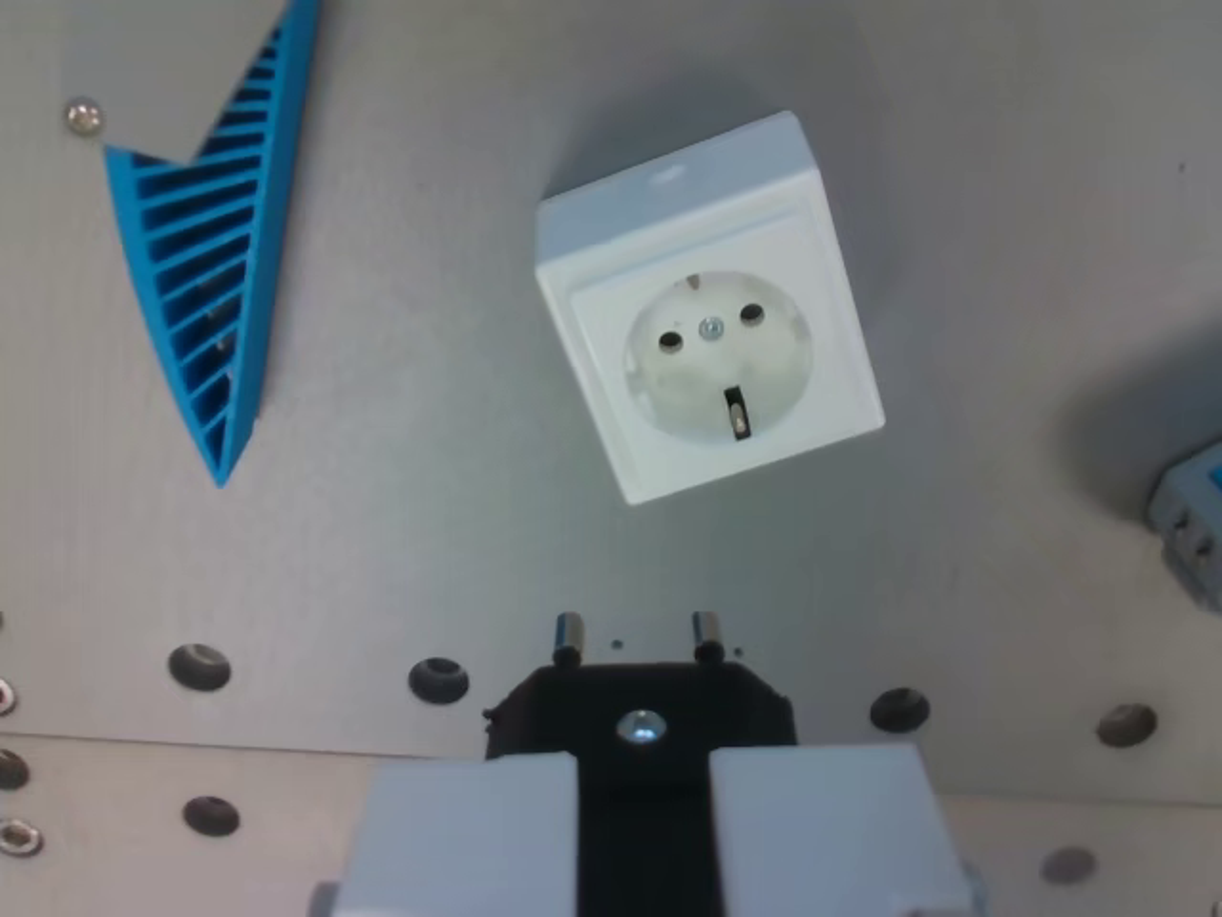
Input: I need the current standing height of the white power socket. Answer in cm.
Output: 5.1 cm
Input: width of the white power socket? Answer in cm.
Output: 5.9 cm
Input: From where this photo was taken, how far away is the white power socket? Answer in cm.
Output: 25.6 cm
